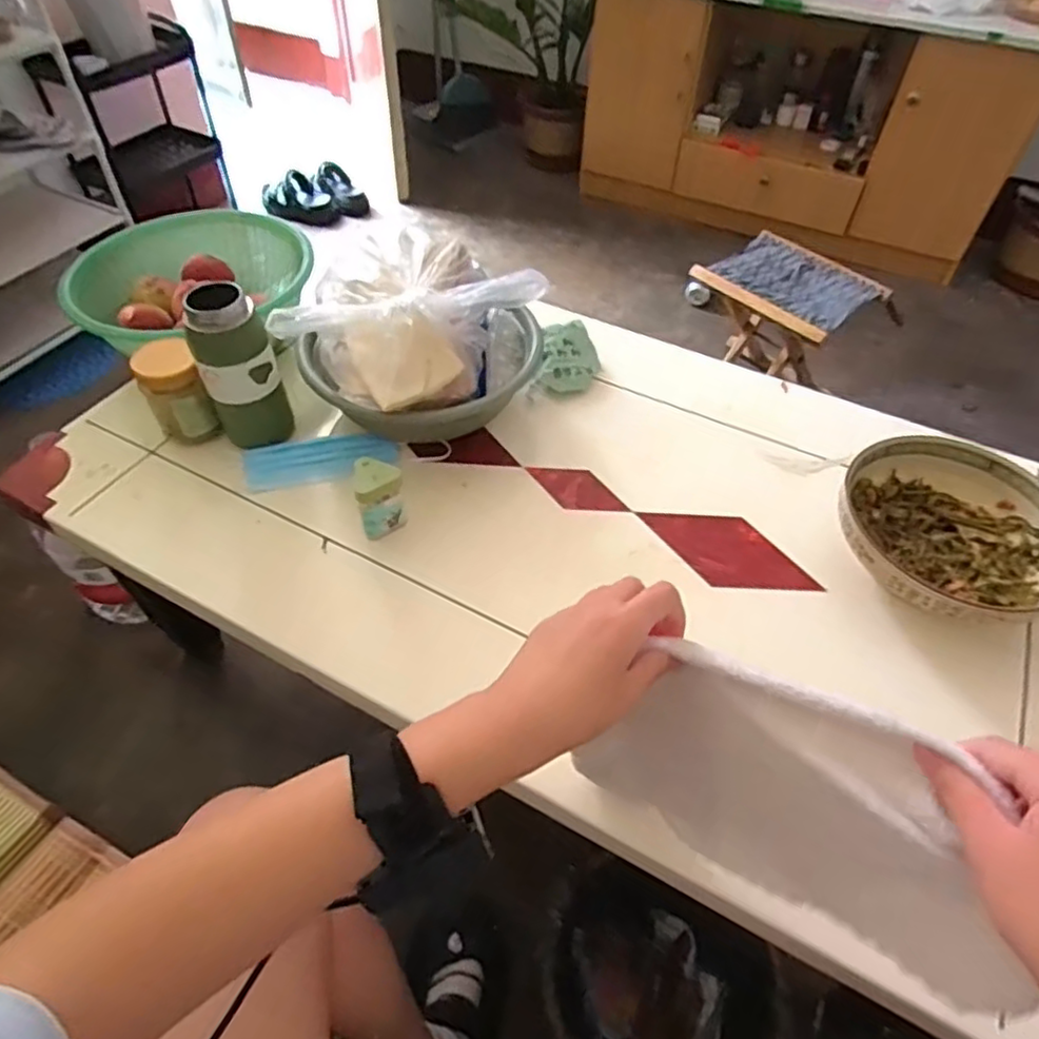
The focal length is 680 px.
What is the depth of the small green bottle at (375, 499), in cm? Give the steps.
Edge pixels: (370, 457), (377, 540)
Real span ≈ 8.7 cm
Span in pixels = √((377 − 370)² + (540 − 457)²) = 83 px
Distance from the camera = focal length × real span / span in pixels = 680 × 8.7 / 83 = 71.3 cm
